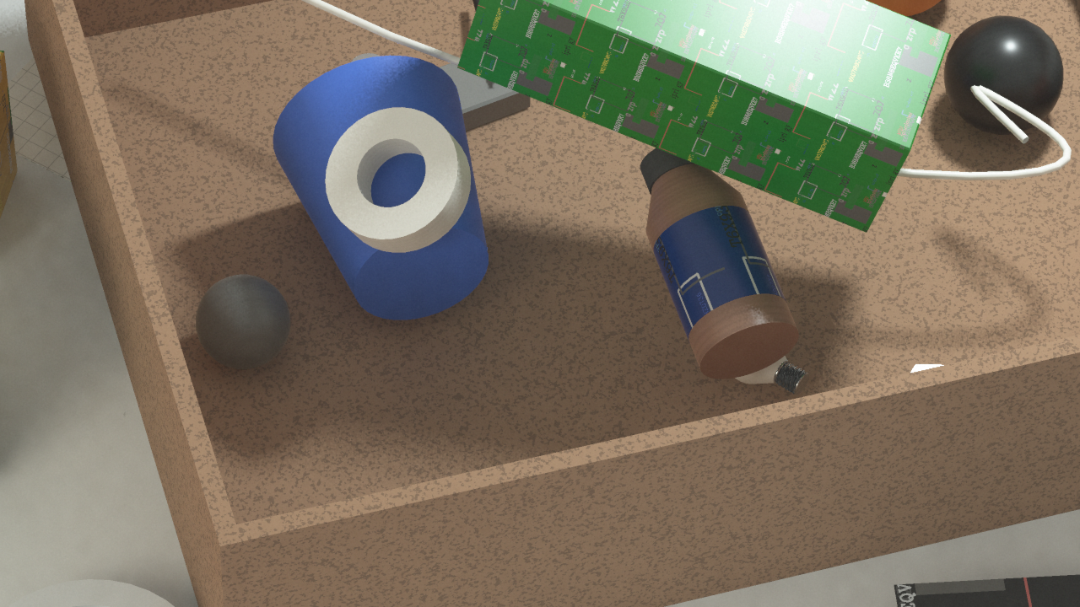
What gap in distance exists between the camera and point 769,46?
5.710 ft

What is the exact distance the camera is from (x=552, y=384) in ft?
5.967

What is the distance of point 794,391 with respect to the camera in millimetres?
1804

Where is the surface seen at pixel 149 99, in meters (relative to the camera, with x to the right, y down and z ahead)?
(-0.187, -0.098, 1.919)

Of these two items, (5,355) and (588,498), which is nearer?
(588,498)

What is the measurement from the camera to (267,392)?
5.941 ft

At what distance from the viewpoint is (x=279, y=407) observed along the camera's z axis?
180.6 cm

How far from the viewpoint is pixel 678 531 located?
1.705 meters

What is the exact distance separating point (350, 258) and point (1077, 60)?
39.6cm

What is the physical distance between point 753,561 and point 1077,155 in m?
0.301

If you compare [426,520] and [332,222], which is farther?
[332,222]

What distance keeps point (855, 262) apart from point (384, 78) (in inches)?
9.42

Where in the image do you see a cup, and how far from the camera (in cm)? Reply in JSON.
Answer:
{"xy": [392, 184], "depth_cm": 178.6}

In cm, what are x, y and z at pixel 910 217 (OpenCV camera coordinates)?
(17.5, -4.0, 188.7)

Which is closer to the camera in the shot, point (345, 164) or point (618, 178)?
point (345, 164)

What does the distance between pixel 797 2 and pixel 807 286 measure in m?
0.163

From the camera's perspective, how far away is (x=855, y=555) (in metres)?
1.762

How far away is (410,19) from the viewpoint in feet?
6.418
